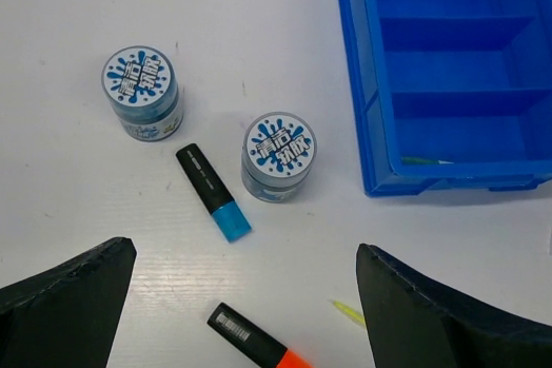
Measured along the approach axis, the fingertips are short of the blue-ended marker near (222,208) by 16.4 centimeters.
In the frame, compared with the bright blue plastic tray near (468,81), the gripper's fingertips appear lower.
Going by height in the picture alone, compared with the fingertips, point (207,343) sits lower.
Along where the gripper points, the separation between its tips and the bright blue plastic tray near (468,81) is 31.8 centimeters.
